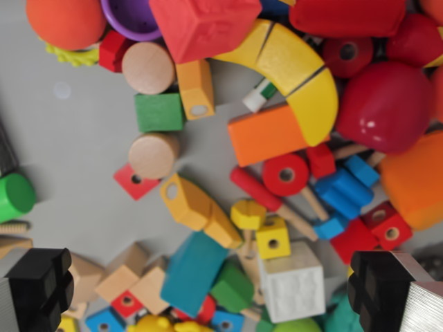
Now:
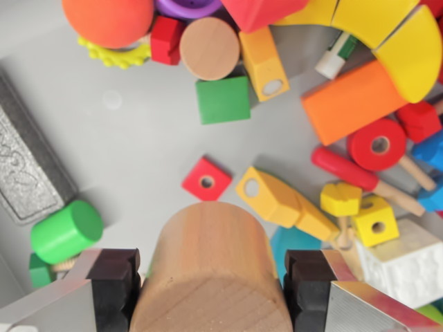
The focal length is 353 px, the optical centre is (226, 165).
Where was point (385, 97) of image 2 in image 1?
[294, 136]
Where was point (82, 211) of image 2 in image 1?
[17, 184]
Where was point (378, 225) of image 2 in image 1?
[274, 242]
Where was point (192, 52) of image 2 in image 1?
[132, 67]
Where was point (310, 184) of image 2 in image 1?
[227, 197]
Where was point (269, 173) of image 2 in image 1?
[193, 182]
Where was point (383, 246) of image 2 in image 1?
[275, 261]
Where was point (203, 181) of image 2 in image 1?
[134, 177]
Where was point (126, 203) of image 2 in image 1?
[60, 184]
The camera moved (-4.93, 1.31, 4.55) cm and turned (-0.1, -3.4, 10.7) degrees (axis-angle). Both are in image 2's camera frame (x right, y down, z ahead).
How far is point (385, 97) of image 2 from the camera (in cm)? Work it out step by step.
Match in image 1: (294, 136)
Lens distortion: small
With the camera's turn undone = (294, 136) rotated by (0.1, 3.4, -10.7) degrees = (309, 121)
Parallax in x = 309 - 385 = -76 px
Pixels from centre = 309 - 226 = 83 px
Depth = (focal length * move right - pixels from centre * move ahead) / parallax = (353 * (-4.93) - 83 * 4.55) / (-76) = (-1740.29 - 377.65) / (-76) = -2117.94 / (-76) = 27.9 cm
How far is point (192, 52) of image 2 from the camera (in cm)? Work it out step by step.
Match in image 1: (132, 67)
Lens distortion: small
With the camera's turn undone = (132, 67) rotated by (0.1, 3.4, -10.7) degrees = (138, 85)
Parallax in x = 138 - 192 = -54 px
Pixels from centre = 138 - 226 = -88 px
Depth = (focal length * move right - pixels from centre * move ahead) / parallax = (353 * (-4.93) - (-88) * 4.55) / (-54) = (-1740.29 - (-400.4)) / (-54) = -1339.89 / (-54) = 24.8 cm
